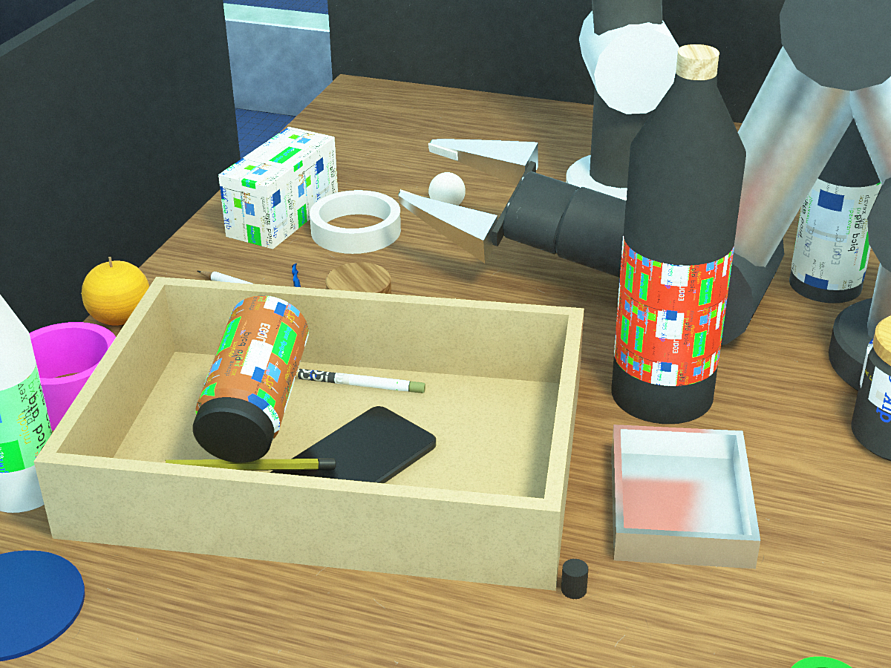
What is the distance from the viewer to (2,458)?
0.950 meters

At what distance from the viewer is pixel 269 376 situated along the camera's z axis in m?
0.959

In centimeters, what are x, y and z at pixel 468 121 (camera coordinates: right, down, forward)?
(2.9, -26.5, 157.8)

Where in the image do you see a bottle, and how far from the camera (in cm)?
(678, 247), 97.0 cm

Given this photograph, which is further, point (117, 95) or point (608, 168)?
point (117, 95)

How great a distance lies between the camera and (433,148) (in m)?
1.273

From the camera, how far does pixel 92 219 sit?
151.2 centimetres

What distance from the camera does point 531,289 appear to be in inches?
49.06

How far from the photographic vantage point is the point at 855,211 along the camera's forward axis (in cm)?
116.4

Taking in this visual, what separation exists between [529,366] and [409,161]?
1.510 ft

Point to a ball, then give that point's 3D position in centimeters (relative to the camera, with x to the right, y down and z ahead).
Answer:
(447, 188), at (0.2, -15.6, 135.8)

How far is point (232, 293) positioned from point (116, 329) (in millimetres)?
152

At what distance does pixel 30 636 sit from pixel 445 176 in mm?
685

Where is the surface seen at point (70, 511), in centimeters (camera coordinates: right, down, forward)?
(-27.7, 13.2, 93.7)

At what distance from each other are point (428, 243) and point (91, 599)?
560 millimetres

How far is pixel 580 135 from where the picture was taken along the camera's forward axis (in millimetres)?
1540

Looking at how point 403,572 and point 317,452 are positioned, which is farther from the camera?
point 317,452

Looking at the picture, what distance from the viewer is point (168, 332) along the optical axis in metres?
1.134

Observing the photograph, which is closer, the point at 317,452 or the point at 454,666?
the point at 454,666
